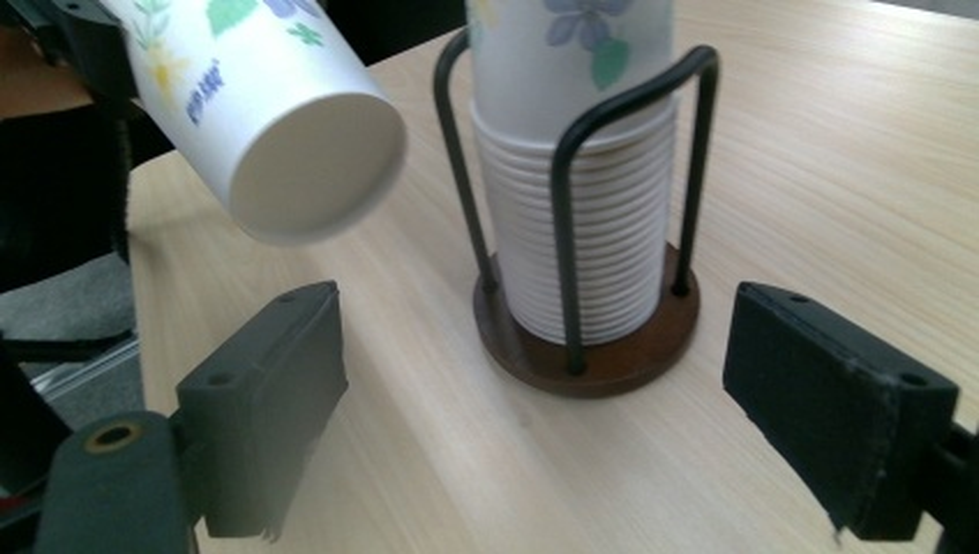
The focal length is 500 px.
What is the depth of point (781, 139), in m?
0.31
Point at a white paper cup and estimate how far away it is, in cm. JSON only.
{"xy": [266, 105], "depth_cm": 11.6}
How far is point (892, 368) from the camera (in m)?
0.06
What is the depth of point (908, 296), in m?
0.22
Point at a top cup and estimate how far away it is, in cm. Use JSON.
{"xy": [566, 51], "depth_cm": 13.5}
